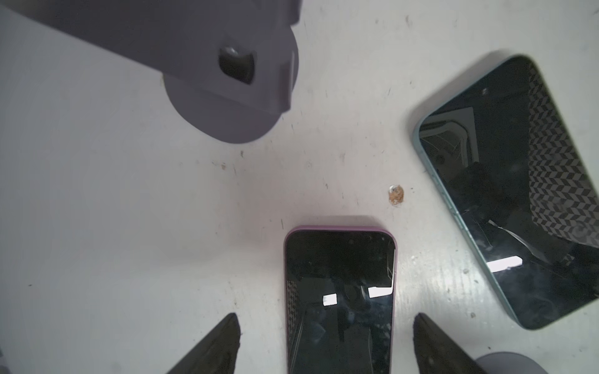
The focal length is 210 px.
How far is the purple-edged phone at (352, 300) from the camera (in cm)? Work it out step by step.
True size ≈ 7.3 cm
Endpoints: (285, 300), (393, 300)
Apparent size = 393 − 285 = 108 px
Depth = focal length × true size ÷ apparent size = 210 × 7.3 ÷ 108 = 14.2 cm
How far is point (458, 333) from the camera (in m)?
0.145
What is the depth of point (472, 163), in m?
0.128
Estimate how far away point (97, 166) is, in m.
0.149
